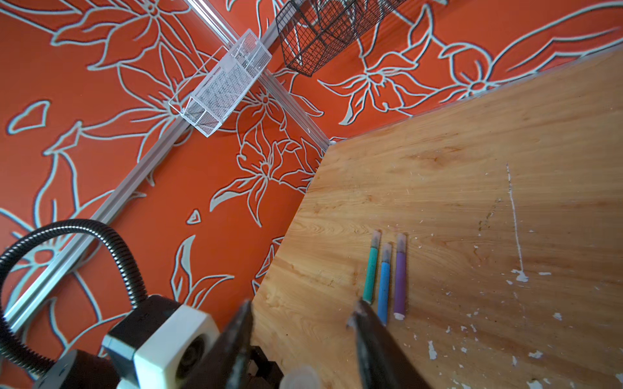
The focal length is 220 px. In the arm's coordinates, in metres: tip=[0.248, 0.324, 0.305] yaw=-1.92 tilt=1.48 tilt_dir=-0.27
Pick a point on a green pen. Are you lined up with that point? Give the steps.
Green pen: at (371, 276)
Where the gripper would land if lowered vertically: below the picture
Gap right in the picture ~ -0.090 m
Gap up in the picture ~ 0.195 m
Picture right, in the arm's axes = (cos(yaw), sin(yaw)) = (cos(-1.92), sin(-1.92)) = (-0.342, -0.940)
Picture up, in the arm's axes = (-sin(yaw), cos(yaw)) = (0.940, -0.342)
Move = gap right * picture right + gap up * picture up = -0.090 * (-0.342, -0.940) + 0.195 * (0.940, -0.342) = (0.214, 0.018) m
Target = tip + move = (0.248, 0.324) + (0.214, 0.018) = (0.462, 0.342) m
Length of the move = sqrt(0.214**2 + 0.018**2) = 0.215 m
Lined up (within 0.02 m)? 0.215 >= 0.02, so no
